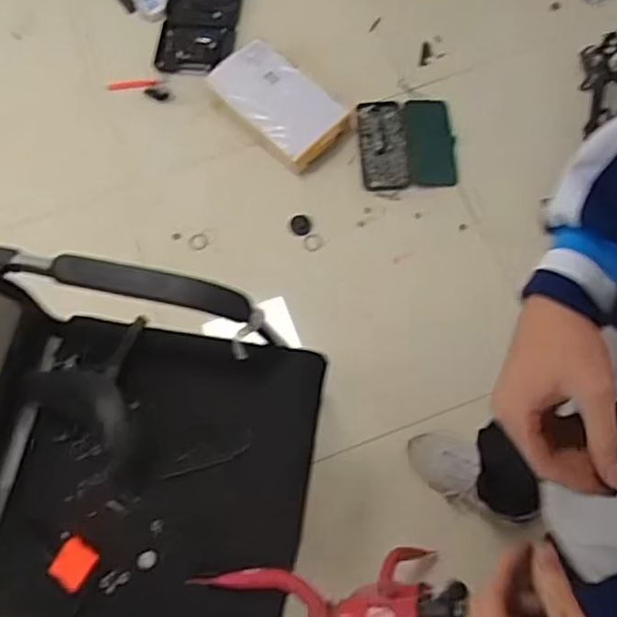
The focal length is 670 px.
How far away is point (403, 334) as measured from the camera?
5.084 feet

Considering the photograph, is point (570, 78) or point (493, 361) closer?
point (493, 361)

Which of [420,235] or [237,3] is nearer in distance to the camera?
[420,235]

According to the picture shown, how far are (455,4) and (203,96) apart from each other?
0.750 m

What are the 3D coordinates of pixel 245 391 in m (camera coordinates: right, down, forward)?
(-0.100, 0.131, 1.080)

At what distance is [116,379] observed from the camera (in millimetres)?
1043

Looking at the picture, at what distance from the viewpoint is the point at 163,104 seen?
1723mm

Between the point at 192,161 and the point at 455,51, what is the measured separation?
77.5 cm

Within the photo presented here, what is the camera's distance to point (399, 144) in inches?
65.32

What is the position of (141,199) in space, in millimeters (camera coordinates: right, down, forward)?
(-414, -270, 1651)

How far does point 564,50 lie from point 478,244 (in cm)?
61.5

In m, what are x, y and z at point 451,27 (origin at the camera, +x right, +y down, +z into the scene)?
(0.396, -0.773, 1.798)

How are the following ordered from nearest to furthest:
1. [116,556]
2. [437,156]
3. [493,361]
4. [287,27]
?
[116,556]
[493,361]
[437,156]
[287,27]

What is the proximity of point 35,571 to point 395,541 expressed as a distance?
2.531 feet

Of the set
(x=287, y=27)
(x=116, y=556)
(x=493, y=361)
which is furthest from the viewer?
(x=287, y=27)

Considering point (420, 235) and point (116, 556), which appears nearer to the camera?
point (116, 556)

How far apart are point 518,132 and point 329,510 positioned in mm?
1014

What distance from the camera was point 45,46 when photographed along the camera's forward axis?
183.3 centimetres

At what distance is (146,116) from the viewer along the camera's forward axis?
1.718m

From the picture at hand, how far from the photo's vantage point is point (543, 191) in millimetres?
1599

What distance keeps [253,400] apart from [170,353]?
0.506 ft

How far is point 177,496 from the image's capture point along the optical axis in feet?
3.352

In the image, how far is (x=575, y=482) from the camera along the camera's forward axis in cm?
44.3
